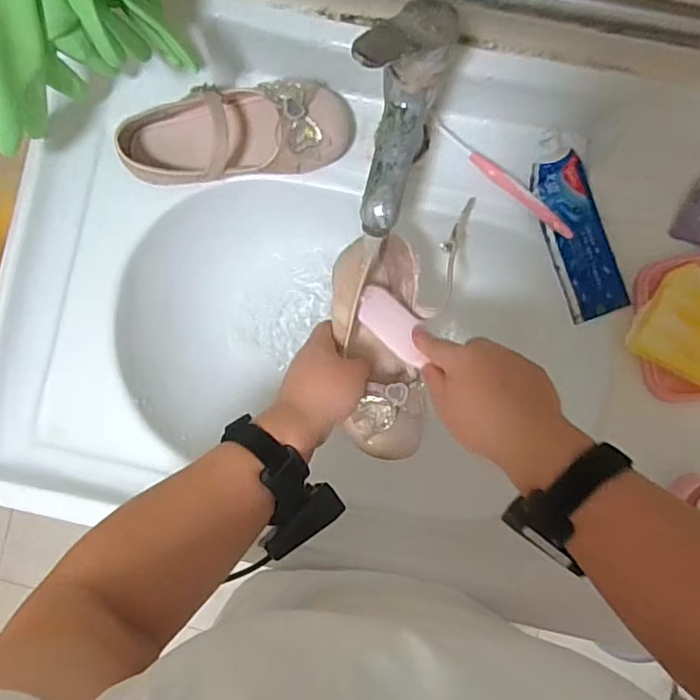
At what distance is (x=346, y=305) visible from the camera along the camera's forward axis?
0.501 m

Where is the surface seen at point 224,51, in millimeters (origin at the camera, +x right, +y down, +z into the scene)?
(-113, -259, 541)

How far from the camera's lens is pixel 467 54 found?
1.682 feet

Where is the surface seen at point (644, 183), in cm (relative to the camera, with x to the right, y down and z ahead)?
(26.3, -14.4, 54.4)

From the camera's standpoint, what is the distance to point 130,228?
583 mm

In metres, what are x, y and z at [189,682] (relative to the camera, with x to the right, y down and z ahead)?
(-0.065, 0.135, 0.212)

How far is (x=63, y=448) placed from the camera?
0.538m

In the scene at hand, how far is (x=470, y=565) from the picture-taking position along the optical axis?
1.701 feet

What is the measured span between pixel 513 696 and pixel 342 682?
0.235ft

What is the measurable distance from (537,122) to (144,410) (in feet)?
1.495

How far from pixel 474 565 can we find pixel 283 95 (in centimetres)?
45.1

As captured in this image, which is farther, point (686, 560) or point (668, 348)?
point (668, 348)

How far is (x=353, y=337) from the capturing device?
52.0cm

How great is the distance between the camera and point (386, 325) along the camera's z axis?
508 millimetres

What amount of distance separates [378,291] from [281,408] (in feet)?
0.523

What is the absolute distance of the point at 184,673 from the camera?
0.717 feet

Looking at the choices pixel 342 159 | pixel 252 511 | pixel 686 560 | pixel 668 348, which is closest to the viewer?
pixel 686 560

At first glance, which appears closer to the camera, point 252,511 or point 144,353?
point 252,511

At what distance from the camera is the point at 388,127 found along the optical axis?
456mm

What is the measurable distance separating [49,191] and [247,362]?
0.826ft

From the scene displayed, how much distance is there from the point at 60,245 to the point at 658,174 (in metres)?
0.549

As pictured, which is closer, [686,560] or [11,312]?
[686,560]

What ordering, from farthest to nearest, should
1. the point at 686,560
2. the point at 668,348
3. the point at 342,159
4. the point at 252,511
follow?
the point at 342,159
the point at 668,348
the point at 252,511
the point at 686,560
